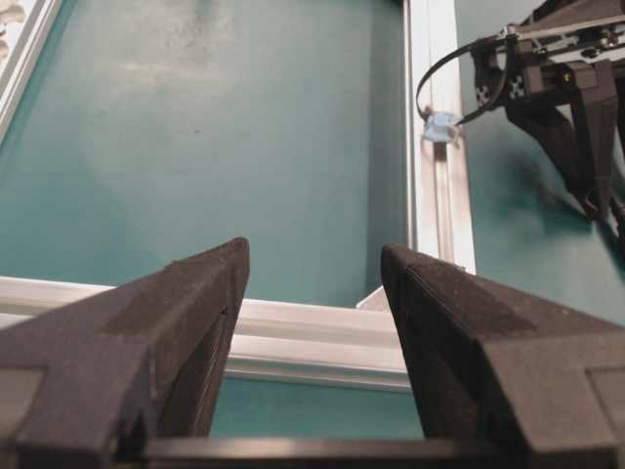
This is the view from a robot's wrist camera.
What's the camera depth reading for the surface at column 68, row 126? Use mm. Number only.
379
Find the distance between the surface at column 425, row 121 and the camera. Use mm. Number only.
361
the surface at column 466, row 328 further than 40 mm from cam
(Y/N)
Y
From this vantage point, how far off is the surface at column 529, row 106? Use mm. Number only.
345
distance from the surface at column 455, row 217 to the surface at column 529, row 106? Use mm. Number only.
78
